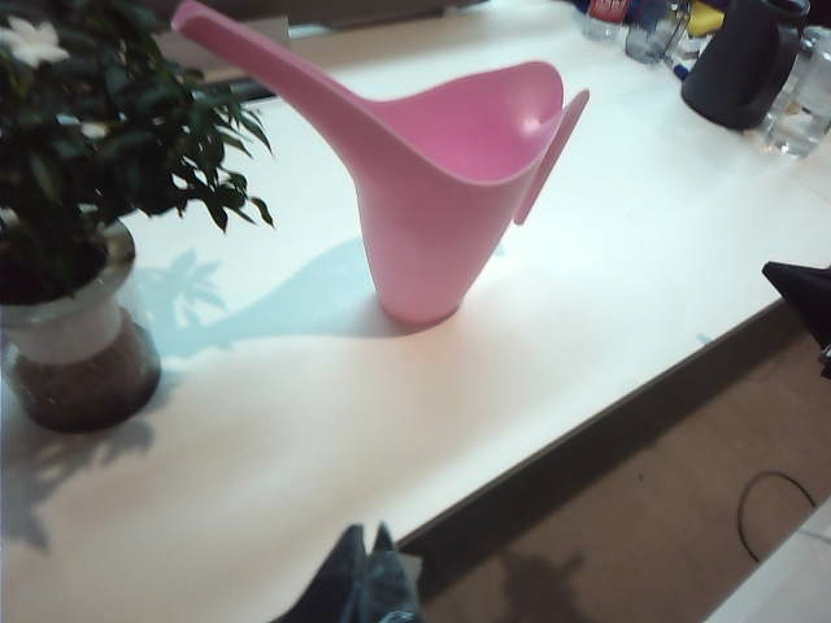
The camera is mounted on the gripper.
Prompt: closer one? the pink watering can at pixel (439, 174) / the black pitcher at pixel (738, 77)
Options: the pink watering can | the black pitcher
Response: the pink watering can

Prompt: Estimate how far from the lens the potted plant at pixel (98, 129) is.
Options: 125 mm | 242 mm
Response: 242 mm

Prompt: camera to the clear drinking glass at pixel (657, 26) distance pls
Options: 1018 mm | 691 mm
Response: 1018 mm

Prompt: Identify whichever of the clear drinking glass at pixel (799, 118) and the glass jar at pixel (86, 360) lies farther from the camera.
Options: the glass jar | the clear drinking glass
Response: the clear drinking glass

